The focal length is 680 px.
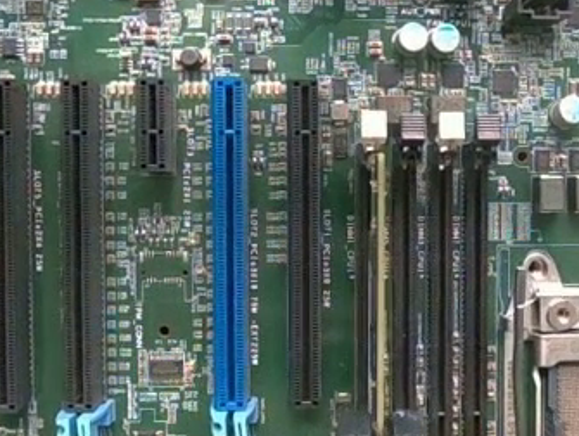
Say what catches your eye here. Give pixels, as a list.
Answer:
- ram [382,288]

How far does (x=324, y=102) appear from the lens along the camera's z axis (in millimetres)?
194

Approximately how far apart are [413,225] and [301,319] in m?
0.04

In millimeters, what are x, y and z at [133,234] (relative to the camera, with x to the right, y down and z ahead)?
(-44, 5, 197)

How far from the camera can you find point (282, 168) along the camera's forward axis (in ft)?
0.64

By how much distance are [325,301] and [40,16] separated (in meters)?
0.11

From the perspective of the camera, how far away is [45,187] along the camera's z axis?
0.20 metres

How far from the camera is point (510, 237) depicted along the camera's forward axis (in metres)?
0.19

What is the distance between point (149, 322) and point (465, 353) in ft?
0.30

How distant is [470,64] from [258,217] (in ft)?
0.25

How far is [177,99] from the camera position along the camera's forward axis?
0.20 metres

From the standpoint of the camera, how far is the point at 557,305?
0.618 feet

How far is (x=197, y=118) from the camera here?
195 mm

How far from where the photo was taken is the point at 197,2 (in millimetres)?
194

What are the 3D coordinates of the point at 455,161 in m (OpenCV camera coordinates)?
(0.047, -0.016, 0.189)
